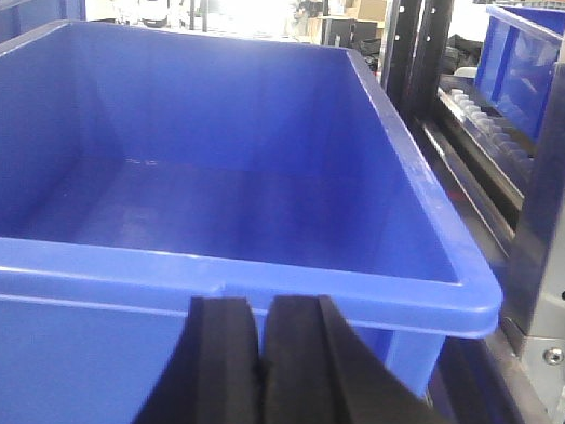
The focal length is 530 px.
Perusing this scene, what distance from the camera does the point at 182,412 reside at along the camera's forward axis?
77 millimetres

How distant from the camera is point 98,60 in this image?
0.621 m

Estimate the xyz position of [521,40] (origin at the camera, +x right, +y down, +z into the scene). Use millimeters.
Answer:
(445, -321, 1016)

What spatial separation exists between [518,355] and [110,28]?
529 mm

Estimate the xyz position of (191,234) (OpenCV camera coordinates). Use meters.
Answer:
(-0.092, 0.022, 0.540)

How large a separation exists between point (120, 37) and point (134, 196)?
0.616 ft

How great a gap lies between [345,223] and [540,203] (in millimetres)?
165

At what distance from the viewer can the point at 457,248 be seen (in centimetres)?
26.0

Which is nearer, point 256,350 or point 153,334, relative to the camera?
point 256,350

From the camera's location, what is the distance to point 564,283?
40.1 centimetres

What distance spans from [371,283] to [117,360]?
12.1 cm

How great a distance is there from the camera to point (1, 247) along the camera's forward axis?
21.7cm

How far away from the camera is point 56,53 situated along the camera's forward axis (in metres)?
0.565

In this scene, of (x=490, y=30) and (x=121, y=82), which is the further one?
(x=490, y=30)

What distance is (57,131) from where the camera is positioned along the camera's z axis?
581 mm

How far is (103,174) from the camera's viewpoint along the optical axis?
0.630 meters

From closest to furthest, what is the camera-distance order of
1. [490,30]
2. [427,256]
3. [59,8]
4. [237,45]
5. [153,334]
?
[153,334], [427,256], [237,45], [59,8], [490,30]

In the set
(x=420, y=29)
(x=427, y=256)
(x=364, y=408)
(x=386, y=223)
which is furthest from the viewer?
(x=420, y=29)

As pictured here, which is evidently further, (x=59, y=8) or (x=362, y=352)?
(x=59, y=8)

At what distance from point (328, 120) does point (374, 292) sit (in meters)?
0.464

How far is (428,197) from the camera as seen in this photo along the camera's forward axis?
0.304 meters

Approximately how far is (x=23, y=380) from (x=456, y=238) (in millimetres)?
219

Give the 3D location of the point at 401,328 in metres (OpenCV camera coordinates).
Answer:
(0.048, 0.047, 0.225)
